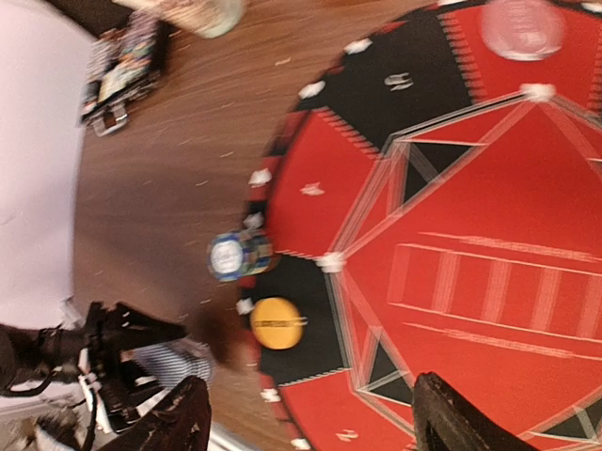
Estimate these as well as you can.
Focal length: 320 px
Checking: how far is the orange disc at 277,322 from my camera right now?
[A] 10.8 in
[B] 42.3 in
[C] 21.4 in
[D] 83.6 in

A

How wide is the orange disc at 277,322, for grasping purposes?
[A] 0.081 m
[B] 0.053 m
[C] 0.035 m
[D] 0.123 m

B

